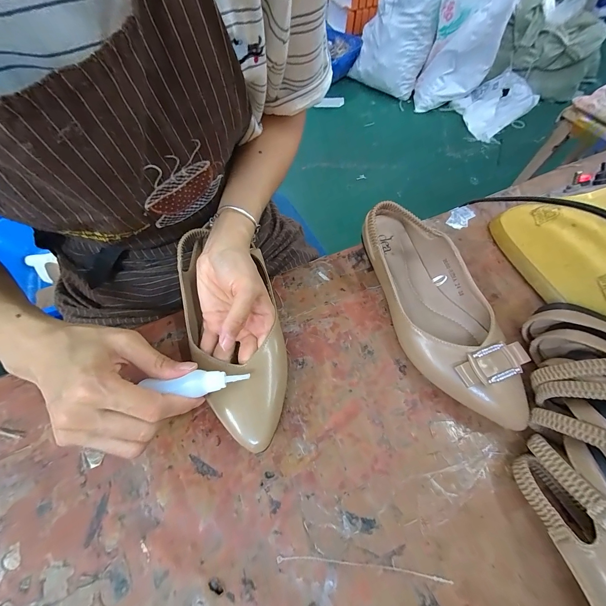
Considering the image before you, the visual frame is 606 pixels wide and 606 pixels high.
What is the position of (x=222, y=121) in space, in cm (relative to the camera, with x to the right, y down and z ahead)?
(-6.6, -15.0, 23.0)

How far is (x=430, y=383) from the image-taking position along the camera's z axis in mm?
267

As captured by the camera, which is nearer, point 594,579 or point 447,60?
point 594,579

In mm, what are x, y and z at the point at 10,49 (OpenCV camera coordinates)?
(-157, -136, 149)

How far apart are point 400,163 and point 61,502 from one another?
1841mm

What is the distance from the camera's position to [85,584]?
209 mm

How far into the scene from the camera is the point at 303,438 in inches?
9.81

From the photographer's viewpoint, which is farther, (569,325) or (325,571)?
(569,325)

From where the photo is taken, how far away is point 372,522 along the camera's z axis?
220 mm

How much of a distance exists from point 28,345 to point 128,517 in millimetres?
158

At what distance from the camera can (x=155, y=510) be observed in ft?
0.748

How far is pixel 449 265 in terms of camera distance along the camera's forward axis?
29.7 cm

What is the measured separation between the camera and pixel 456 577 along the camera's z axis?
20.2cm

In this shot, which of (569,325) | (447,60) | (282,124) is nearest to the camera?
(569,325)

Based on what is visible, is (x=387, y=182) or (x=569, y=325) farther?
(x=387, y=182)

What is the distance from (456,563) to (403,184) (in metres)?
1.628

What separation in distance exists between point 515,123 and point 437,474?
2.069 metres

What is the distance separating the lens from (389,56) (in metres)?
1.646

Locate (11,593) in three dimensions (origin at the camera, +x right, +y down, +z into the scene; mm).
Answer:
(-219, 217, 208)

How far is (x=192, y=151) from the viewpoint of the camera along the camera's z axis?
23.4 centimetres

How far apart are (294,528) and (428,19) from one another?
2.268 m

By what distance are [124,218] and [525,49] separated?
2411 mm

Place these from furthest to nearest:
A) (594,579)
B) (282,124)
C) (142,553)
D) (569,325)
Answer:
(282,124) > (569,325) > (142,553) > (594,579)
